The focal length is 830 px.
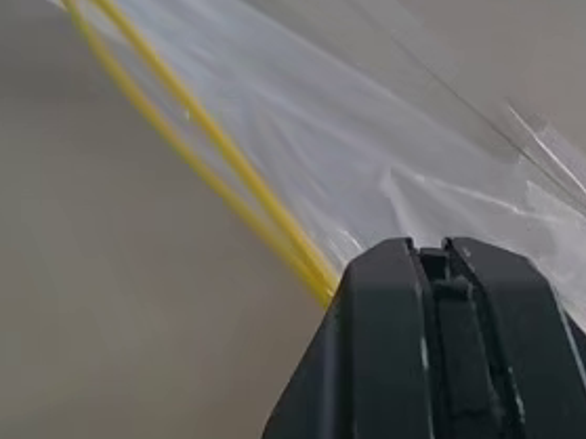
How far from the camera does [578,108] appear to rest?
0.344 meters

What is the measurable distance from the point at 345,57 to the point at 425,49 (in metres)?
0.046

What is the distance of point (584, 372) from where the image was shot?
6.7cm

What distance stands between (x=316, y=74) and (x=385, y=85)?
0.097 feet

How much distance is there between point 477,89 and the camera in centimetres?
32.4

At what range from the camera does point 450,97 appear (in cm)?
31.2

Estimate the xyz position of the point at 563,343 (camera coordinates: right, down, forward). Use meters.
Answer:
(0.023, 0.011, 0.069)

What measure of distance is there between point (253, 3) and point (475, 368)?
0.257 m

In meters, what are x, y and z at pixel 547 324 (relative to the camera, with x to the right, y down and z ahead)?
(0.022, 0.009, 0.070)

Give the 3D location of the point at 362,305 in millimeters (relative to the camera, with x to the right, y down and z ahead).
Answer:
(6, 8, 72)

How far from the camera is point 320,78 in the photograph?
11.26 inches

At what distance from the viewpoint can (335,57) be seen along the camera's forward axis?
30.0 centimetres

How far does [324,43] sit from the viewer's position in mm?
305

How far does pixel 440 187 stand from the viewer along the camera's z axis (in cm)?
26.3

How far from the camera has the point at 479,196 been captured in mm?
269
